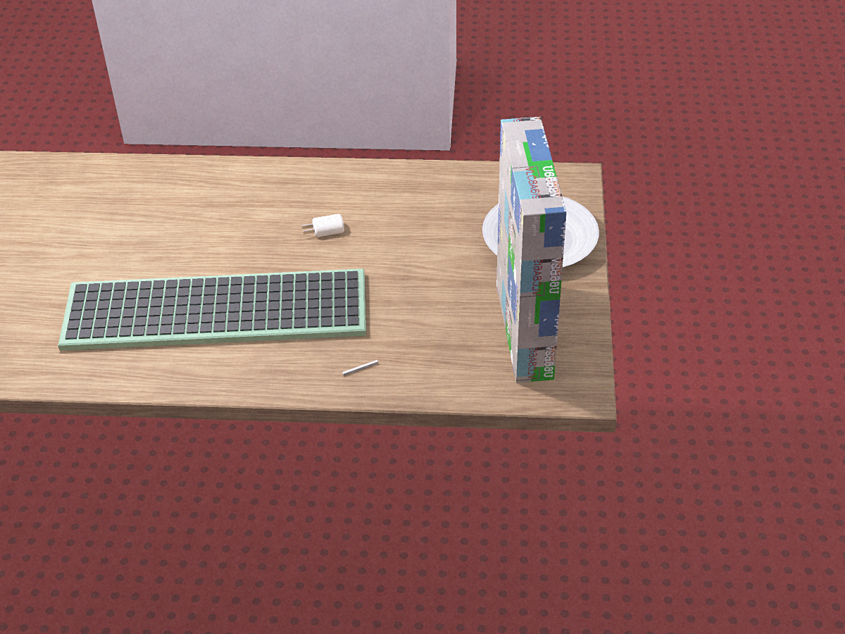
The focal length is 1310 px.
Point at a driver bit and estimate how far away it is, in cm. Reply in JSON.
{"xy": [360, 368], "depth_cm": 181.4}
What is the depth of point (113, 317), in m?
1.88
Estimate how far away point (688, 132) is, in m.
3.46
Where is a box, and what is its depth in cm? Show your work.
Position in the image: (529, 248)
Opposite edges: (528, 381), (534, 116)
Size in pixels = sqrt((534 - 528)^2 + (381 - 116)^2) = 265 px
True size: about 35.7 cm
Depth = focal length * true size / size in pixels = 1310 * 35.7 / 265 = 176.5 cm
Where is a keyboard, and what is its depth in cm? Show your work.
Position in the image: (214, 309)
Opposite edges: (64, 316), (364, 302)
Size in pixels = sqrt((364 - 64)^2 + (316 - 302)^2) = 300 px
True size: about 43.1 cm
Depth = focal length * true size / size in pixels = 1310 * 43.1 / 300 = 188.2 cm
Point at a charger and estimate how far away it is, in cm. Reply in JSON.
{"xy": [325, 225], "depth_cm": 200.2}
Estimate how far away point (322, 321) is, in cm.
186.3
